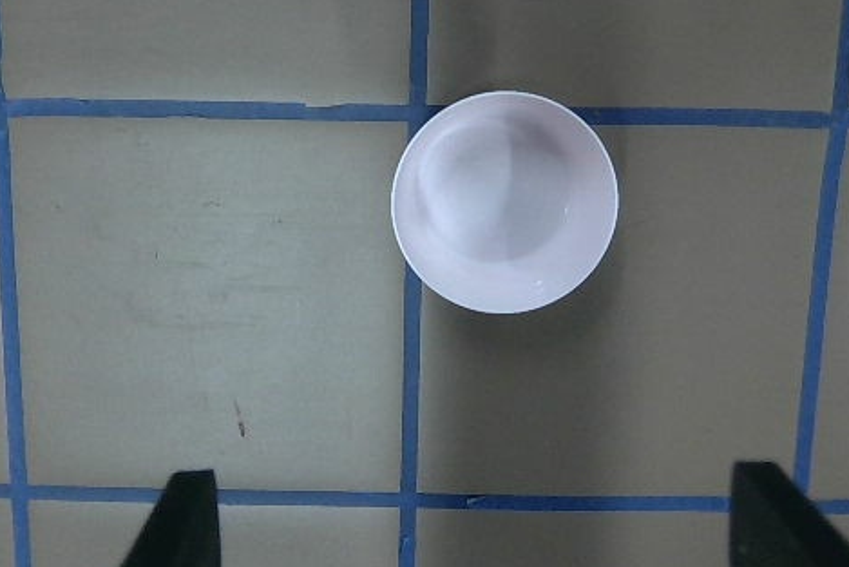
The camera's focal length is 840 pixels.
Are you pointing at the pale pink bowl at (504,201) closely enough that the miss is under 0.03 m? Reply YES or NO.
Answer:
NO
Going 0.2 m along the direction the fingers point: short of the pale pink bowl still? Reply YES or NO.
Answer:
YES
